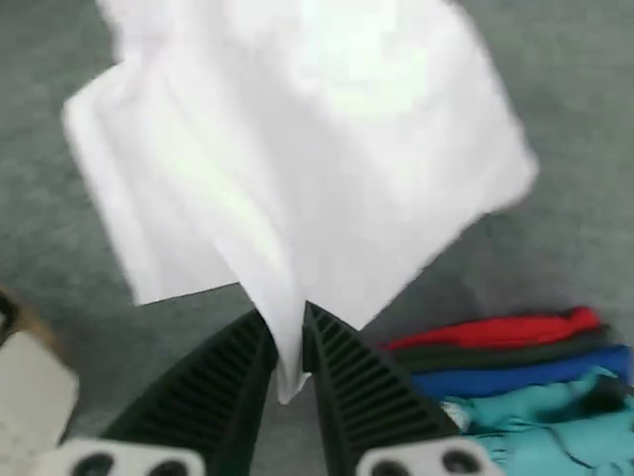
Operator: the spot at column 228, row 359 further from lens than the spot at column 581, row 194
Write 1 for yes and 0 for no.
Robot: 0
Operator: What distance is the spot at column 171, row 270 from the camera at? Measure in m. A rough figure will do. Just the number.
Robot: 0.24
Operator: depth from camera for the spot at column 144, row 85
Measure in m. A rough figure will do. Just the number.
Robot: 0.20
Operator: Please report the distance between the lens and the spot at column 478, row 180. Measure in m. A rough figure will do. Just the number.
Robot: 0.25
